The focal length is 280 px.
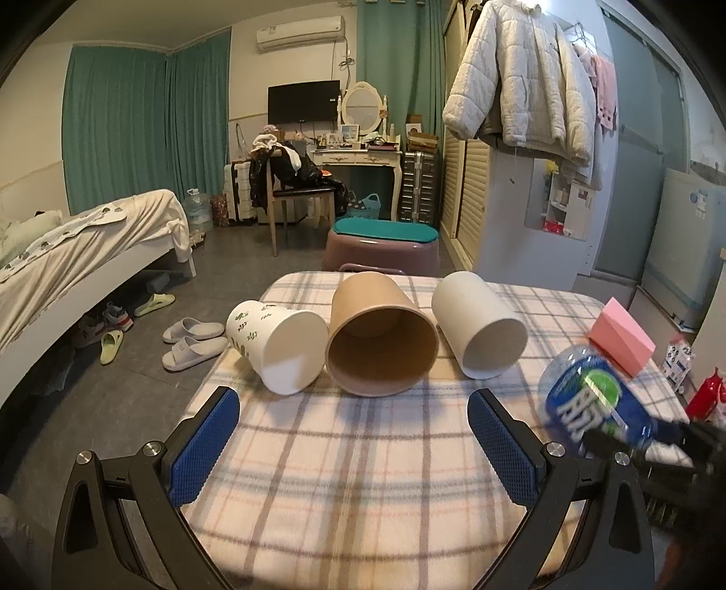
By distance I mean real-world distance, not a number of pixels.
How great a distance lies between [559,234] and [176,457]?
4.929 feet

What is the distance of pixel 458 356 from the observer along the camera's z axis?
233mm

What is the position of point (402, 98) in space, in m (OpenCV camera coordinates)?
(0.463, -1.965, 2.003)

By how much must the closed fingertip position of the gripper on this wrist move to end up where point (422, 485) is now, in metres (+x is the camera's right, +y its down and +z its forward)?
(0.048, 0.083, 0.028)

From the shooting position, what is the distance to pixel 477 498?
145mm

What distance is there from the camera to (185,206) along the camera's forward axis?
2.28 meters

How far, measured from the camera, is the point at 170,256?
1484mm

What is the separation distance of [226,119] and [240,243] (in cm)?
167.8

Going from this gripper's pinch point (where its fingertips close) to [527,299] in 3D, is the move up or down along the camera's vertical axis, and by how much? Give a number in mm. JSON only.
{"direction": "up", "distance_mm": 53}

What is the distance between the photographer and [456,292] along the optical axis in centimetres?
26.1

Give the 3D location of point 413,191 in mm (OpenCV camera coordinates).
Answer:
(505, -987, 2132)

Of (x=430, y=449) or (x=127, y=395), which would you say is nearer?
(x=430, y=449)

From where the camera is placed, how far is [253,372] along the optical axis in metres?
0.25

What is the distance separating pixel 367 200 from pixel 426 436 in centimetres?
203.2

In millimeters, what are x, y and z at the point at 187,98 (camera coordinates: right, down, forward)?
(-2026, -2612, 2217)

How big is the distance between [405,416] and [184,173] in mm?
3834

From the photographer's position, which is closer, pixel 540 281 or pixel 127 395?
pixel 127 395

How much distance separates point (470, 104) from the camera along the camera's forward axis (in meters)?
0.68

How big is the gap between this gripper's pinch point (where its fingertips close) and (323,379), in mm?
120

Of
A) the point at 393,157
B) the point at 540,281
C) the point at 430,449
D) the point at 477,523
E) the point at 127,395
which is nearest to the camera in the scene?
the point at 477,523

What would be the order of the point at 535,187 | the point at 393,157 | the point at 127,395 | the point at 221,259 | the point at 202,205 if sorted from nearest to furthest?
the point at 127,395
the point at 535,187
the point at 221,259
the point at 393,157
the point at 202,205

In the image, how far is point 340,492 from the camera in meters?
0.16

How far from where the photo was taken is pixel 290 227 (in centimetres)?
244.1

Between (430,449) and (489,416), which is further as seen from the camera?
(430,449)

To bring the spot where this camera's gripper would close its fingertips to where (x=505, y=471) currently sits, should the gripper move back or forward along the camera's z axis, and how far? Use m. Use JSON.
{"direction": "back", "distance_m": 0.061}

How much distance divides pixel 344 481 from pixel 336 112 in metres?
2.83

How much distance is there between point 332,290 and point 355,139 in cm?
234.8
